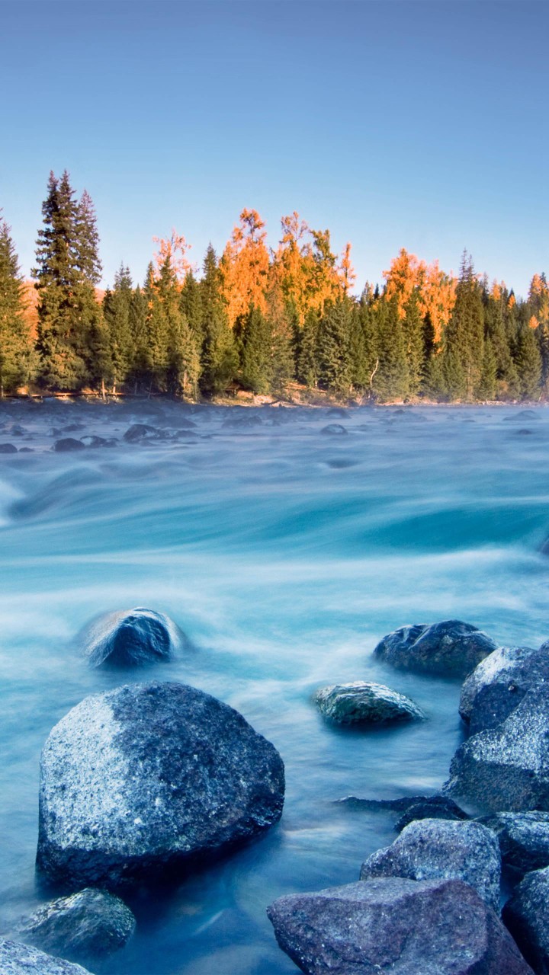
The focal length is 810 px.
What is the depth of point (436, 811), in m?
3.742
